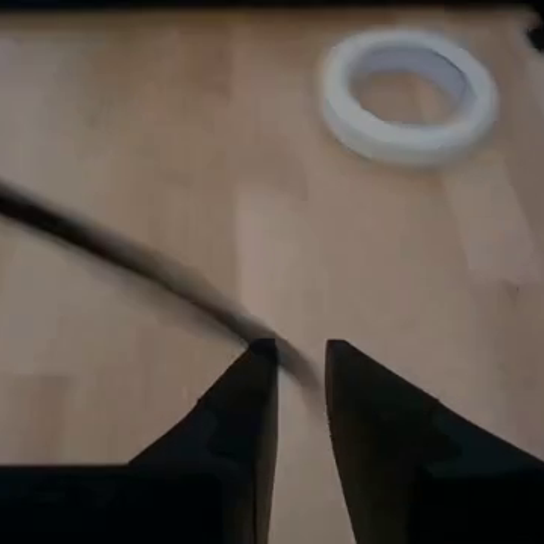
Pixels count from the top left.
With respect to the fingers, the tape roll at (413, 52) is located on the right.
To be level with the tape roll, the gripper must still advance 0.28 m.
In the gripper's camera frame, the direction toward the tape roll is up.
